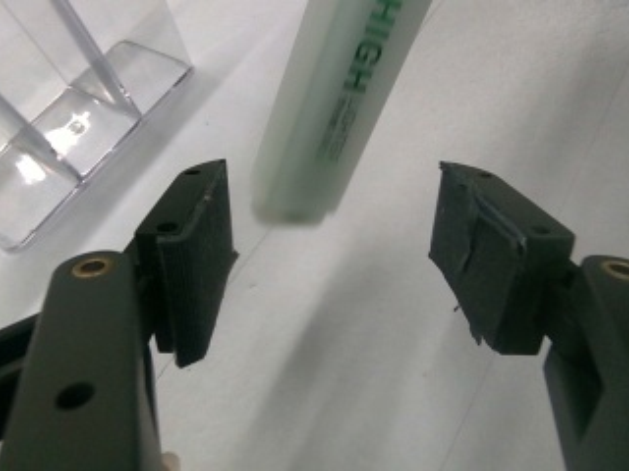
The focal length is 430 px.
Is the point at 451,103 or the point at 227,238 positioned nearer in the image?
the point at 227,238

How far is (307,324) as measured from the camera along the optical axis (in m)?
0.151

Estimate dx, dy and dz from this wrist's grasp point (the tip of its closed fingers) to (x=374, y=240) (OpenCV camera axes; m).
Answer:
(0.021, 0.006, 0.056)

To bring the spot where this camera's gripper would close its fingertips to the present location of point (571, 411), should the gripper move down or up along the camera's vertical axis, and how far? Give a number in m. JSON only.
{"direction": "down", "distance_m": 0.034}

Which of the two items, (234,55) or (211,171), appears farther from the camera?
(234,55)

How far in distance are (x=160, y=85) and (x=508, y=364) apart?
0.193 meters

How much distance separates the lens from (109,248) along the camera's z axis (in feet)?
0.576

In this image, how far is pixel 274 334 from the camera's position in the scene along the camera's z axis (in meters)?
0.151

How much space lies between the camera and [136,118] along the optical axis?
20.3cm

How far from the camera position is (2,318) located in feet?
0.544

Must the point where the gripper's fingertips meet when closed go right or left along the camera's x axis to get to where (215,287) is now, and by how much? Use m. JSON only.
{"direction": "left", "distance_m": 0.026}

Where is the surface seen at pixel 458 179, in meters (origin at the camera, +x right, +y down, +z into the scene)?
(0.035, -0.014, 0.103)

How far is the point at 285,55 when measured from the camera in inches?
8.58

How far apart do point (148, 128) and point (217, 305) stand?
13.6 cm

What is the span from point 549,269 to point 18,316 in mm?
185

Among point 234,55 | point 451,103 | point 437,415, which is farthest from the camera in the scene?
point 234,55

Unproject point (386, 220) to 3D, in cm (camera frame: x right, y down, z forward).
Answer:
(2.8, -0.6, 16.8)

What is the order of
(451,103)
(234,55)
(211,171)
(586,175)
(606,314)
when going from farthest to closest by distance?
1. (234,55)
2. (451,103)
3. (586,175)
4. (211,171)
5. (606,314)

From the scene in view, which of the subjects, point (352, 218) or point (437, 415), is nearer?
point (437, 415)

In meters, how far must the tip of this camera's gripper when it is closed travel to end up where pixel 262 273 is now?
0.062

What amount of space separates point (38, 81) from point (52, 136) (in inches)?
1.82

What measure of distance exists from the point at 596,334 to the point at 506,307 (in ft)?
0.065

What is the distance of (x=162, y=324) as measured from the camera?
0.280 ft

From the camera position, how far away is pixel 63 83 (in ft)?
0.532

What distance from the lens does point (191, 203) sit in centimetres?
9.1

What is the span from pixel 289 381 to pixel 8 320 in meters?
0.116

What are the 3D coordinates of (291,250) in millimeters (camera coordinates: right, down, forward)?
(-9, 6, 166)
